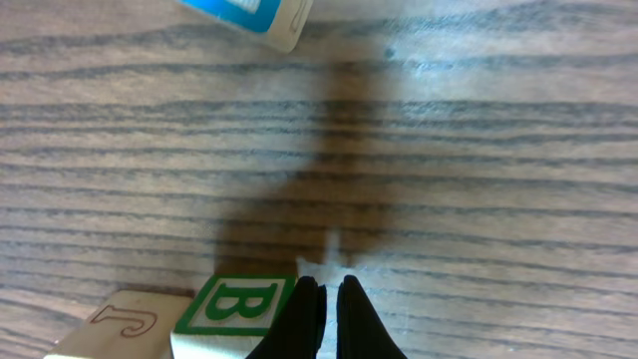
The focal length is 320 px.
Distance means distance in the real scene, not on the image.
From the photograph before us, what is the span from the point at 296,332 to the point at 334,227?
4.2cm

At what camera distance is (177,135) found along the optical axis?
99 millimetres

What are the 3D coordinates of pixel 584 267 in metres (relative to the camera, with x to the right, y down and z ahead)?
(0.082, 0.027, 0.100)

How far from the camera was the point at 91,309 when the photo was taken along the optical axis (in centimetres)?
12.0

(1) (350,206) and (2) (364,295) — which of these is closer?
(2) (364,295)

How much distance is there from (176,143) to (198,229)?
29 millimetres

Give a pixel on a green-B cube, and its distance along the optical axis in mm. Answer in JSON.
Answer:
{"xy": [234, 304], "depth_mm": 93}

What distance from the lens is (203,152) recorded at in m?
0.10

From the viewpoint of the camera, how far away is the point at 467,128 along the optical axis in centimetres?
9.1

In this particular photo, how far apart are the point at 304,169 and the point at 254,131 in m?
0.02

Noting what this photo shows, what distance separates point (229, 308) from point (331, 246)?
1.39 inches

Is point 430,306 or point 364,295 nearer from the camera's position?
point 364,295

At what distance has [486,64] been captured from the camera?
3.41 inches

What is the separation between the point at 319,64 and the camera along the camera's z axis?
9.0 centimetres

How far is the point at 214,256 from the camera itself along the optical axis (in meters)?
0.11

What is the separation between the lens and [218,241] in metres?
0.11

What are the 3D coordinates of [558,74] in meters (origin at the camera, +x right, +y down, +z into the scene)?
(0.064, -0.028, 0.086)

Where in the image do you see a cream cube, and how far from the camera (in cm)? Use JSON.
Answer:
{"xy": [125, 321], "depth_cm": 10.0}
